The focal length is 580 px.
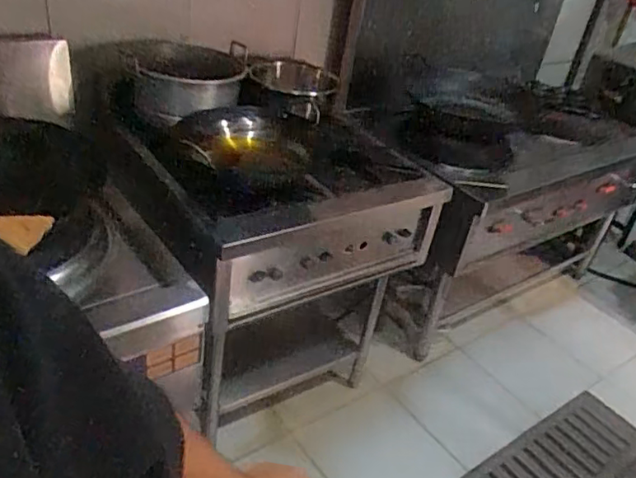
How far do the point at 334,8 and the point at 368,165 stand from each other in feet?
1.402

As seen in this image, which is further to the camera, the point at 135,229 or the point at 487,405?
the point at 487,405

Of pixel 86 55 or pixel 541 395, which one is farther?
pixel 541 395

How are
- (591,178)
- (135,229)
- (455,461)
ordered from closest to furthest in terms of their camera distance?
(135,229) → (455,461) → (591,178)

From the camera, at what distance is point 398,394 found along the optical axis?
83.36 inches

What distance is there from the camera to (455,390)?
84.12 inches

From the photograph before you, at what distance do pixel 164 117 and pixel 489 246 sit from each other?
1.208 metres

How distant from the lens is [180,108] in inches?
60.45

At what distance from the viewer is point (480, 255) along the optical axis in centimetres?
207.8

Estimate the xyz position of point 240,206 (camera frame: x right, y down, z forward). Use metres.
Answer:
(-0.183, -0.077, 1.373)

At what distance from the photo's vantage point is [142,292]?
47.47 inches

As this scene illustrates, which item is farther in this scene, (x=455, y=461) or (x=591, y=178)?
(x=591, y=178)

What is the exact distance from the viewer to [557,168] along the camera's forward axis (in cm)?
205.1

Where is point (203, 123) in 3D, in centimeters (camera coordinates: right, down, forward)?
(-30.3, -30.5, 153.7)

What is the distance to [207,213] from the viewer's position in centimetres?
131.1

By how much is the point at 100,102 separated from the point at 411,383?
4.629 ft

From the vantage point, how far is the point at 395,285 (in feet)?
7.703

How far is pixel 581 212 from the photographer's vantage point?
2.386m

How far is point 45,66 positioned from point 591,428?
6.907 ft

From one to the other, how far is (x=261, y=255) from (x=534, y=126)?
1415 millimetres

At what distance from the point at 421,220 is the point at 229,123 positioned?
1.934ft

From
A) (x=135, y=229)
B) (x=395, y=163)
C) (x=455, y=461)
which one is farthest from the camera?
(x=455, y=461)

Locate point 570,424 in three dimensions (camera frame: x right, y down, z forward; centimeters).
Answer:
(89.5, 65.9, 206.8)
